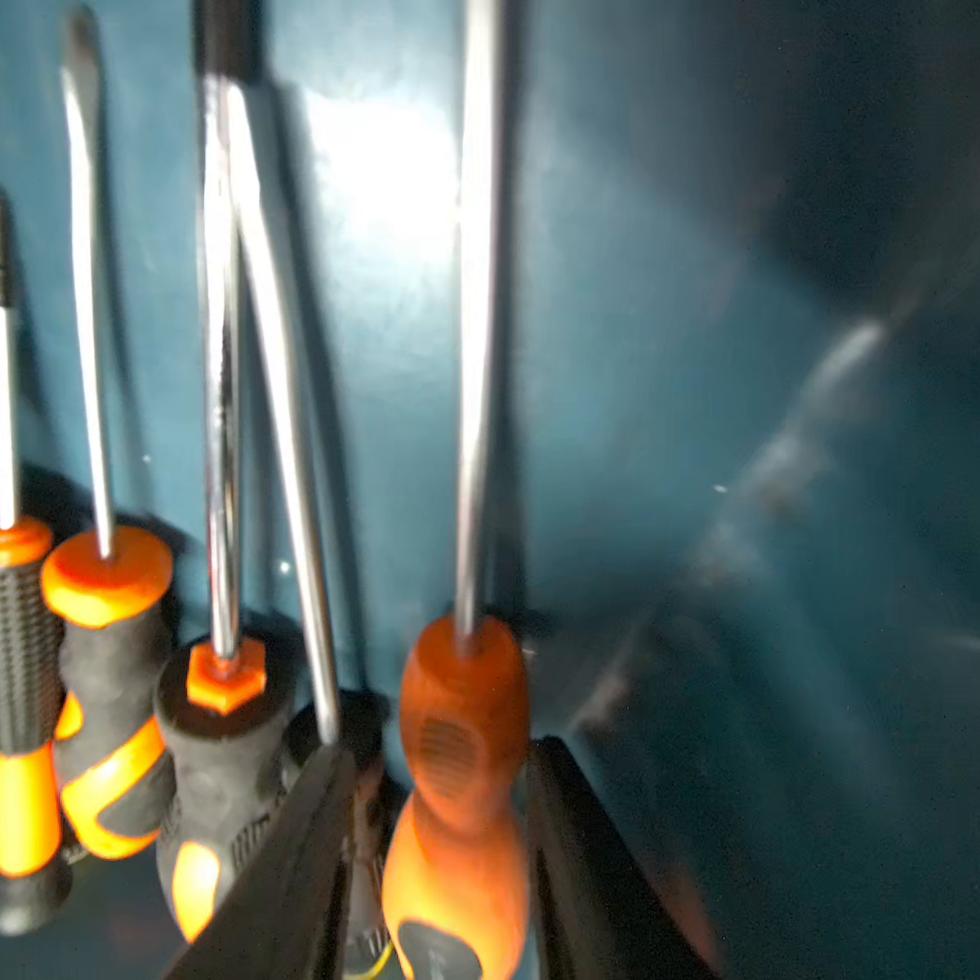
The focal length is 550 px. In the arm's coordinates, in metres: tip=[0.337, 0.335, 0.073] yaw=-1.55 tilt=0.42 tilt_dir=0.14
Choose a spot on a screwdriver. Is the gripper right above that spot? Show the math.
Screwdriver: pixel (461, 696)
Where the gripper would land: (464, 793)
Gap right in the picture ≈ -0.001 m
Gap up in the picture ≈ 0.018 m
Picture right, in the arm's axes = (cos(yaw), sin(yaw)) = (cos(-1.55), sin(-1.55)) = (0.021, -1.000)
Picture up, in the arm's axes = (-sin(yaw), cos(yaw)) = (1.000, 0.021)
Move = gap right * picture right + gap up * picture up = -0.001 * (0.021, -1.000) + 0.018 * (1.000, 0.021) = (0.018, 0.001) m
Target = tip + move = (0.337, 0.335) + (0.018, 0.001) = (0.355, 0.336) m
Length of the move = sqrt(0.018^2 + 0.001^2) = 0.018 m
Lined up (within 0.02 m)? 0.018 < 0.02, so yes
